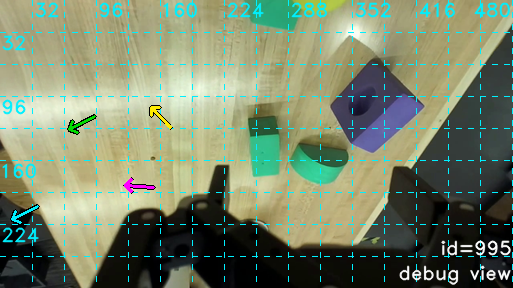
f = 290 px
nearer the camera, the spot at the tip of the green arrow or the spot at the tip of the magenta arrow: spot at the tip of the green arrow
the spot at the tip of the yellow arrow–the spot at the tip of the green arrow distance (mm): 107
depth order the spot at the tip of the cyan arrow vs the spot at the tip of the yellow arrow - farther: spot at the tip of the cyan arrow
